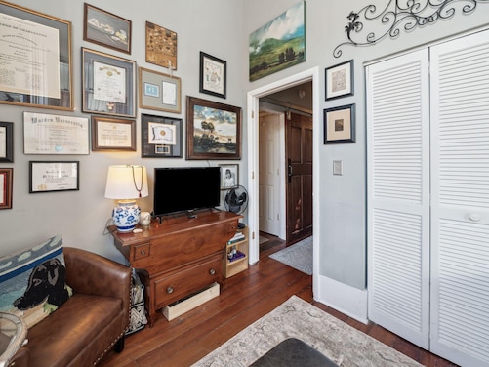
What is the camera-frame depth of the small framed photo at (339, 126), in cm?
188.5
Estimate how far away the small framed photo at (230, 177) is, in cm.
267.0
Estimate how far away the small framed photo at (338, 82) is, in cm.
189.8
